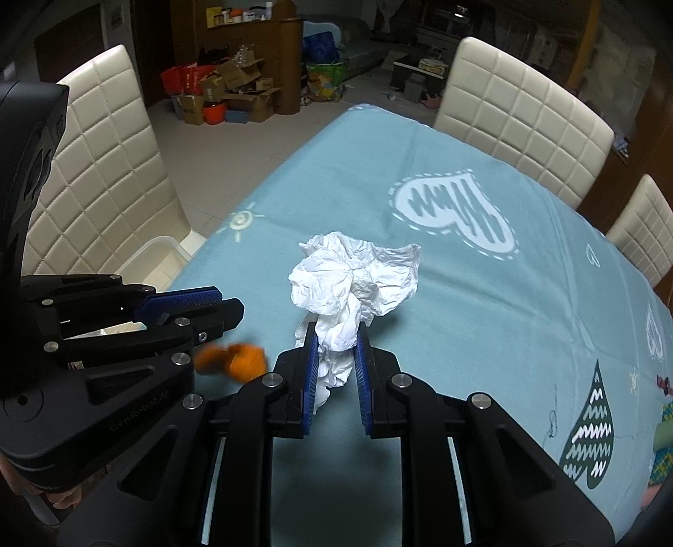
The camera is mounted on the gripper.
Give me the depth of the crumpled white tissue at (358, 278). 11.9 centimetres.
Give me the depth of pixel (253, 240). 21.8 centimetres.
Give me the depth of the blurred orange scrap at (236, 360). 14.8 centimetres.
